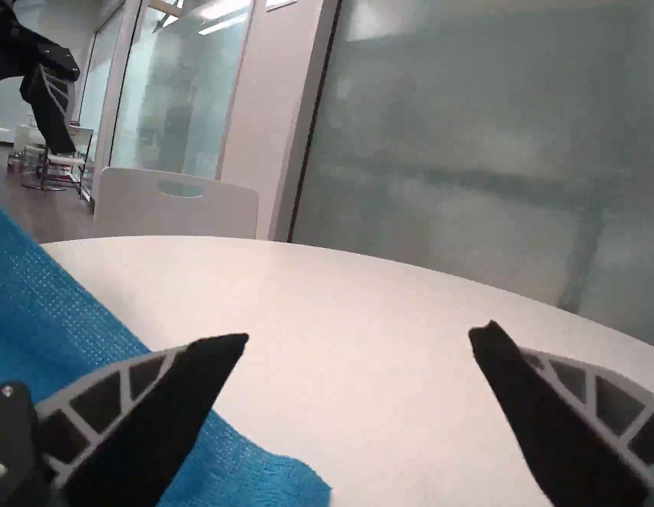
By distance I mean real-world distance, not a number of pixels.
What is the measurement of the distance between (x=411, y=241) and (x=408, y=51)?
0.541 meters

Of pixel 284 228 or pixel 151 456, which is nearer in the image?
pixel 151 456

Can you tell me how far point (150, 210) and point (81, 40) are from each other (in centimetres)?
582.6

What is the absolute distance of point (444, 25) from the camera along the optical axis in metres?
0.908

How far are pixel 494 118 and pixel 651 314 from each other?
53.1cm

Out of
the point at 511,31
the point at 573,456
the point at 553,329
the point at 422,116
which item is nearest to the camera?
the point at 573,456

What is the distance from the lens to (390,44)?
1.038 m

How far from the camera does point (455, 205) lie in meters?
0.894

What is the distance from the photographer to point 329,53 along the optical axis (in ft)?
4.022

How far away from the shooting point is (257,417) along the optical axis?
0.212 metres

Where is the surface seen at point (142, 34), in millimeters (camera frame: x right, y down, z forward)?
(-1710, -1986, 3172)

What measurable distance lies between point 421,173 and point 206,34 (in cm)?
178.0

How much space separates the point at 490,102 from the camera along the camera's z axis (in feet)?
2.689

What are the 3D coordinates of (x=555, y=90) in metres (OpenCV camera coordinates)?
(0.485, -0.348, 0.709)

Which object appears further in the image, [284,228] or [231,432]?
[284,228]

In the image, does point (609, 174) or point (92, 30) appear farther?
point (92, 30)

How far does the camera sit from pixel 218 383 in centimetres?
10.1

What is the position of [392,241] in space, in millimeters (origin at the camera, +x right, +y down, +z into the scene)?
(184, -34, 1042)

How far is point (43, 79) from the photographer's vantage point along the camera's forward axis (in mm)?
210

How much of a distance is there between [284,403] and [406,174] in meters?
0.868

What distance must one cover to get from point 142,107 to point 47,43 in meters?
3.157

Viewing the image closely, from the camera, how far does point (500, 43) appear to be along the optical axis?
2.621 ft

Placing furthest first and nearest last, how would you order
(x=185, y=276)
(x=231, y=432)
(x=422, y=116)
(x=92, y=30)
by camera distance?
(x=92, y=30) → (x=422, y=116) → (x=185, y=276) → (x=231, y=432)
